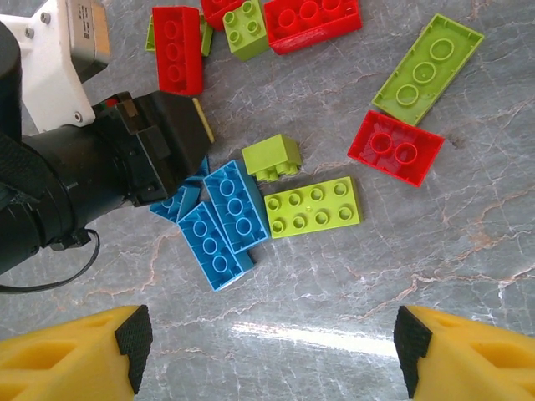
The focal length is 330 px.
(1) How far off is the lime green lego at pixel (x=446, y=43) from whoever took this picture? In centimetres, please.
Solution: around 19.8 centimetres
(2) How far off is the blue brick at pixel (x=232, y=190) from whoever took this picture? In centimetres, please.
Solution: around 25.5 centimetres
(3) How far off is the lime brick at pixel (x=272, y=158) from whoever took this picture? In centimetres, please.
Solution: around 22.2 centimetres
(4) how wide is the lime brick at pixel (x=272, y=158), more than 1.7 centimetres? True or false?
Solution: true
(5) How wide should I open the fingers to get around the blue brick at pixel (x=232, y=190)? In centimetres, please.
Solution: around 3.6 centimetres
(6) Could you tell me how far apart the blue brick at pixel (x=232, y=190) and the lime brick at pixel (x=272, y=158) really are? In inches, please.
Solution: around 1.9 inches
